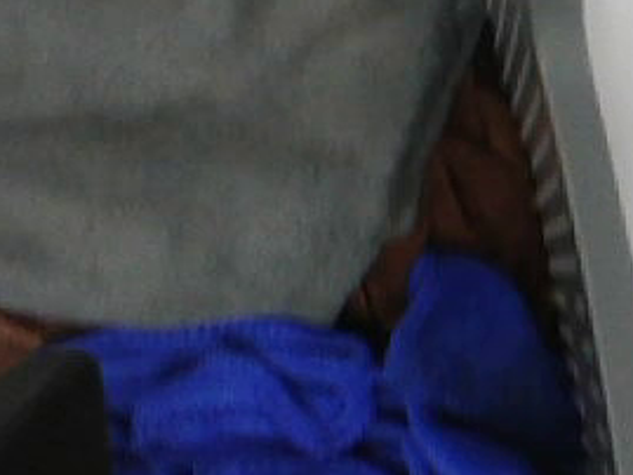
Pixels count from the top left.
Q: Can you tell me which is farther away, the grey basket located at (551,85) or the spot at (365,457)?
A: the spot at (365,457)
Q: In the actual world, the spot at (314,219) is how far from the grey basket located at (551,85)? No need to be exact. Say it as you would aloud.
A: eleven centimetres
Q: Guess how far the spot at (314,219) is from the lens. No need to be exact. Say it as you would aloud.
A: thirty-three centimetres
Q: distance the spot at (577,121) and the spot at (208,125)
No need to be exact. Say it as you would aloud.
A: fourteen centimetres
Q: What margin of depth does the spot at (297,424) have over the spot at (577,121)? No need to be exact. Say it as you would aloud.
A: eleven centimetres
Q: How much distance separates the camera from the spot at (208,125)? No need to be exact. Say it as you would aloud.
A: thirty-five centimetres
